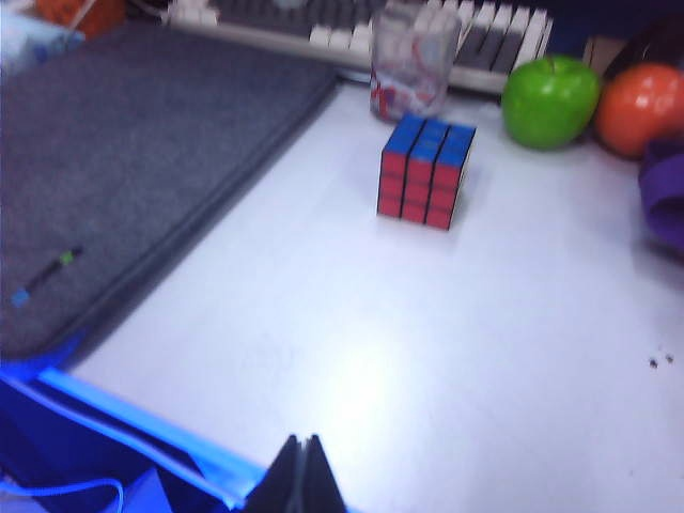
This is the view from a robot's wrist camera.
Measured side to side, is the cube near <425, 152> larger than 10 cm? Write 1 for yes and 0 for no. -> 0
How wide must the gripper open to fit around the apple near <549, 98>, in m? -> Just about 0.076 m.
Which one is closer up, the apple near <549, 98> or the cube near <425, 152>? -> The cube, it seems.
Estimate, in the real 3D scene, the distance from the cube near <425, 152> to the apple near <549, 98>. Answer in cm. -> I'd say 14.7 cm.
